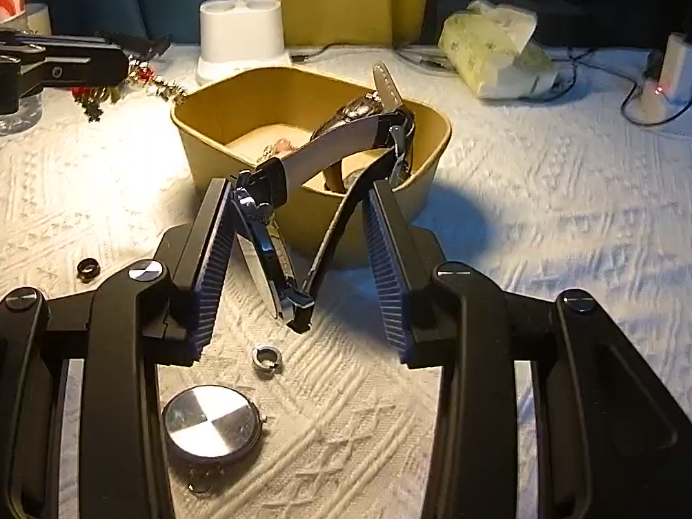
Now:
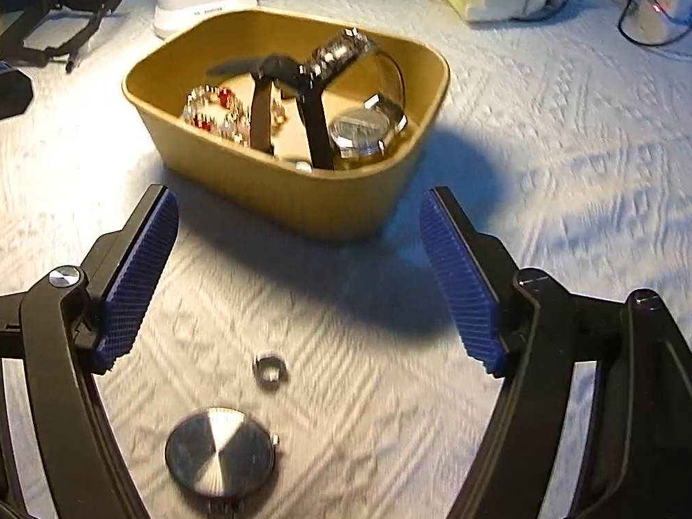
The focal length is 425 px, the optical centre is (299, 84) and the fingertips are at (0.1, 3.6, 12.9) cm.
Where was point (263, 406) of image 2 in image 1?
[257, 390]
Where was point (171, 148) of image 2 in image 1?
[206, 172]
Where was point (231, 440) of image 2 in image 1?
[223, 413]
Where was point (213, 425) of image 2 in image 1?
[209, 399]
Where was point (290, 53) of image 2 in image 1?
[318, 107]
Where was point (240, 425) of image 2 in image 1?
[233, 402]
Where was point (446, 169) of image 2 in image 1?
[443, 216]
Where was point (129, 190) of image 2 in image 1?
[161, 205]
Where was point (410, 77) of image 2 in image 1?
[417, 134]
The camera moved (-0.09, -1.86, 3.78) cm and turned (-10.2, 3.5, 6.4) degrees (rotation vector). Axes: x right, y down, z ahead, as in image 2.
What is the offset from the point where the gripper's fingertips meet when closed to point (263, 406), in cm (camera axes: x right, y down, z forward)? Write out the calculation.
Same point in image 1: (257, 390)
Lens distortion: too large to triangulate
Estimated depth ≈ 12.5 cm
Right of the camera ≈ -1.3 cm
Down from the camera ≈ 12.0 cm
From the fingertips = (right, down, depth) − fingertips = (-1.3, 12.0, 12.5) − (0.1, 3.6, 12.9) = (-1.4, 8.4, -0.4) cm
Between the fingers? no
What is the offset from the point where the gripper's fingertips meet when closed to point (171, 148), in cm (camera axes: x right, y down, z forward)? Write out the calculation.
Same point in image 1: (206, 172)
Lens distortion: small
Without the rotation = (206, 172) rotated by (10.2, -3.5, -6.4) degrees = (187, 107)
Parallax in y = 107 − 148 = -41 px
Pixels from centre = 107 − 84 = 23 px
Depth = (focal length × move down − pixels from centre × move ahead) ÷ parallax = (425 × (-1.86) − 23 × 3.78) ÷ (-41) = (-790.5 − 86.94) ÷ (-41) = -877.44 ÷ (-41) = 21.4 cm
Right of the camera ≈ -6.7 cm
Down from the camera ≈ 3.3 cm
From the fingertips = (right, down, depth) − fingertips = (-6.7, 3.3, 21.4) − (0.1, 3.6, 12.9) = (-6.8, -0.3, 8.5) cm
Between the fingers? no
